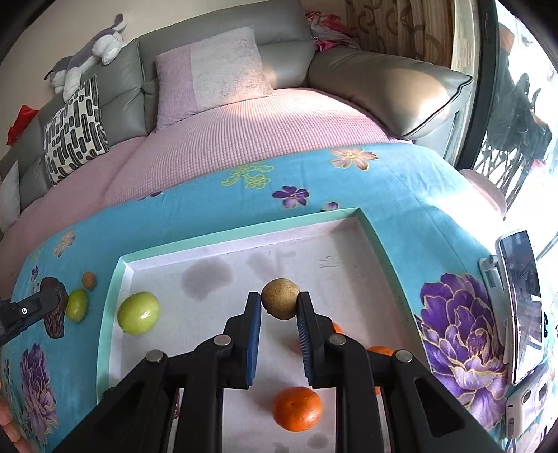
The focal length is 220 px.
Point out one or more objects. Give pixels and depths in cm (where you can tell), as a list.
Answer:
- orange (297, 408): 10.9 cm
- dark wrinkled fruit (54, 323)
- floral blue cloth (205, 200): 31.1 cm
- white tray (348, 261): 21.5 cm
- small tan fruit (280, 298): 10.8 cm
- green fruit (138, 312): 16.6 cm

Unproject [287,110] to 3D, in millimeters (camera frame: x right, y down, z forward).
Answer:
(21, -286, 489)

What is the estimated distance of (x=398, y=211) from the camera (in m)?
0.250

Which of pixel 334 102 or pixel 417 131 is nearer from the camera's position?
pixel 417 131

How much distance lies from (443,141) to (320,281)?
1.757ft

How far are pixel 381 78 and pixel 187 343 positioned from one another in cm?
64.5

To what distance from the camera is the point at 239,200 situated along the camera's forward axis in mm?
301

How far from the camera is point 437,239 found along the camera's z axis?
0.212 m

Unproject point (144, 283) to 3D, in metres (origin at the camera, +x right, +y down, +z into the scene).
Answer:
(-0.165, 0.067, 0.225)

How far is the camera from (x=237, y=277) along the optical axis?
219mm

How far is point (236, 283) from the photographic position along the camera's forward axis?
21.5 centimetres

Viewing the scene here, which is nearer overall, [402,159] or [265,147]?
[402,159]

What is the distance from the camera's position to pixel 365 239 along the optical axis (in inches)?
8.62

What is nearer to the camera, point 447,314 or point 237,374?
point 237,374

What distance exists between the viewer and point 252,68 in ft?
1.925

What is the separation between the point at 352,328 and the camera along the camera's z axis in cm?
16.9

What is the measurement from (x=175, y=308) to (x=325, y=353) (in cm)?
18.6

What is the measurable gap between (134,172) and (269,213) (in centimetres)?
39.0
